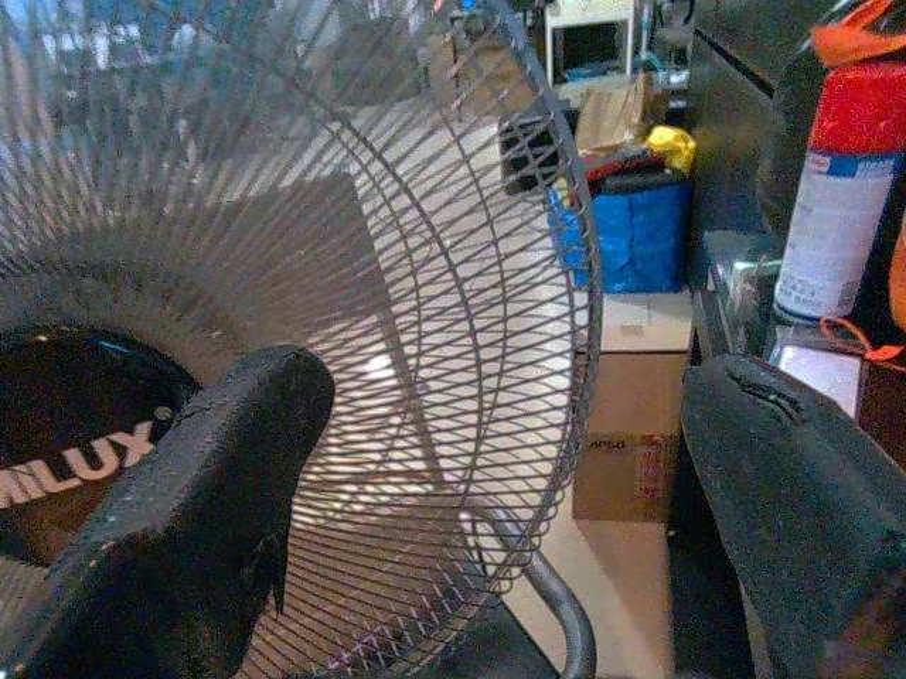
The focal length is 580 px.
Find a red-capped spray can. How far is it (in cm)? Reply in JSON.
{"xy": [857, 142], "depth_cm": 41.7}
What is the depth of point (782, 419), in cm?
7.4
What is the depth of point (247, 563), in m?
0.069
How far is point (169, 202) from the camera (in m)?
0.173
